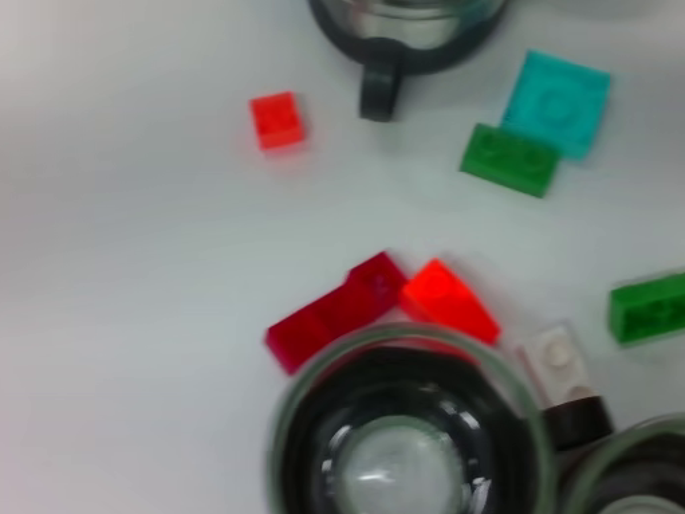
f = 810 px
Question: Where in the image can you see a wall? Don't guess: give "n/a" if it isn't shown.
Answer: n/a

